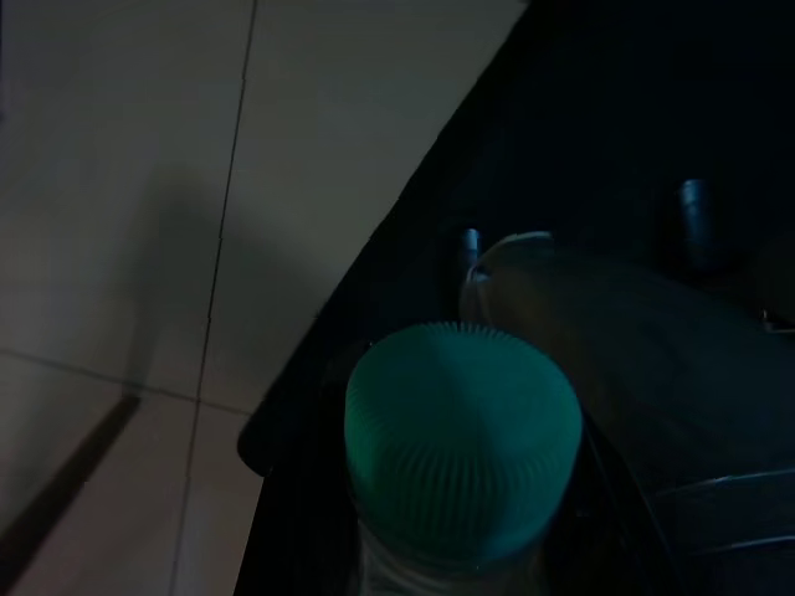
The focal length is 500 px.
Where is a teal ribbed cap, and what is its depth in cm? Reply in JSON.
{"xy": [465, 421], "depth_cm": 6.4}
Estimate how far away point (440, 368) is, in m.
0.070
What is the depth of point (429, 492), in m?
0.061
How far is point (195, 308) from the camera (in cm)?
68.4
